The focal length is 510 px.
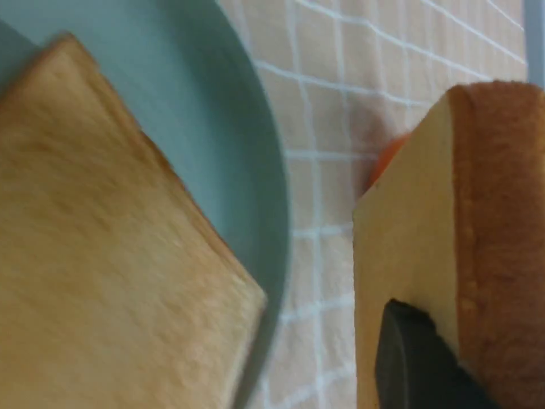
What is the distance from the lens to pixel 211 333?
0.161m

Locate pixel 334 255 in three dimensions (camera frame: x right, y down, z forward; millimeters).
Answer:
(36, 30, 304)

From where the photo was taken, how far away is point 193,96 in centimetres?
21.4

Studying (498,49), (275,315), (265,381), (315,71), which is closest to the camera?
(275,315)

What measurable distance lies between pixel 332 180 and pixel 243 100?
0.310 feet

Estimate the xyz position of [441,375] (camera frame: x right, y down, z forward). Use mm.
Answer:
(27, 27, 84)

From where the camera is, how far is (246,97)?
22.9 centimetres

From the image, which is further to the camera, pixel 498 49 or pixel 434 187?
pixel 498 49

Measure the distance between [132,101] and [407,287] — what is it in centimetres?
12.5

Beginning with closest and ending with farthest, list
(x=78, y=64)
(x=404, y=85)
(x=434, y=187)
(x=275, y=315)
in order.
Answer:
(x=434, y=187)
(x=78, y=64)
(x=275, y=315)
(x=404, y=85)

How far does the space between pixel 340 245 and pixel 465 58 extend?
28.2 centimetres

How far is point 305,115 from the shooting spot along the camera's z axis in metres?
0.283

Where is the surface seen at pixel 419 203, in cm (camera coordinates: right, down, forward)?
(3.2, 0.0, 11.4)

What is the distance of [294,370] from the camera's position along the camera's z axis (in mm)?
272

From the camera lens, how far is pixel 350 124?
0.323 metres

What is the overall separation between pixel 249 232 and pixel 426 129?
0.133 m

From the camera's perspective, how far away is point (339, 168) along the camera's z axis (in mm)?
311

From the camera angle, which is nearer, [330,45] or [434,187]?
[434,187]

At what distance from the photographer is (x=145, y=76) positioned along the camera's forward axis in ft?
0.642

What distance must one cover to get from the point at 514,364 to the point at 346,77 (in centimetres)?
25.8

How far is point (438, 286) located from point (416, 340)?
0.011 metres

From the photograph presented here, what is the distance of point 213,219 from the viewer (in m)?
0.222
